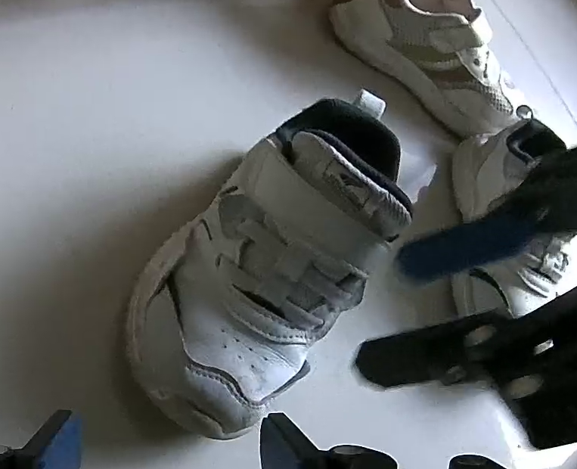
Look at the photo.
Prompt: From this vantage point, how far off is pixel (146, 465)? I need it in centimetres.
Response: 20.8 centimetres.

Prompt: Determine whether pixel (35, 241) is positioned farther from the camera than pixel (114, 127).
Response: No.

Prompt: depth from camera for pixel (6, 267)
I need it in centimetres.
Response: 21.5 centimetres.

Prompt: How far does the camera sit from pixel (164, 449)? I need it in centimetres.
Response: 21.5 centimetres.

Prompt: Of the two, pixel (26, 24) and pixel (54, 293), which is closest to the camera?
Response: Pixel (54, 293).

